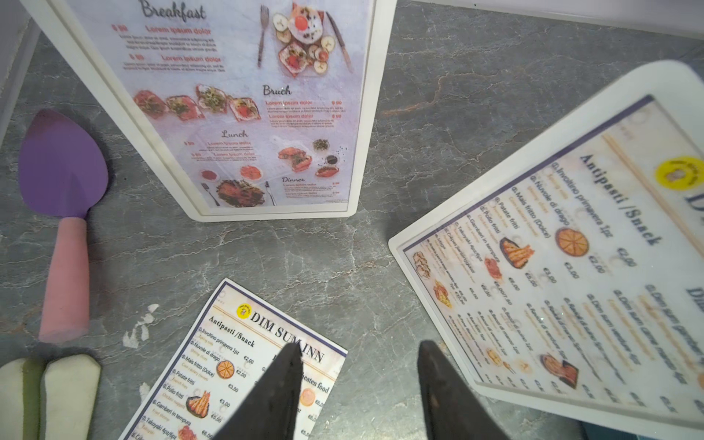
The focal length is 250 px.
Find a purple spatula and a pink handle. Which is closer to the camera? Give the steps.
Purple spatula: pixel (62, 162), depth ~ 24.4 cm
Pink handle: pixel (67, 298), depth ~ 19.7 cm
Compare the depths: 19.7 < 24.4
Closer to the camera: pink handle
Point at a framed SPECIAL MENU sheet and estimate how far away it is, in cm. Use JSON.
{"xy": [235, 87], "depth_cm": 14.8}
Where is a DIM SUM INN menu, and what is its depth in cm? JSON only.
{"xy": [240, 332], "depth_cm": 23.4}
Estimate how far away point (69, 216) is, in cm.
23.7
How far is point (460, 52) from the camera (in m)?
0.370
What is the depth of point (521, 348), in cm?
18.5
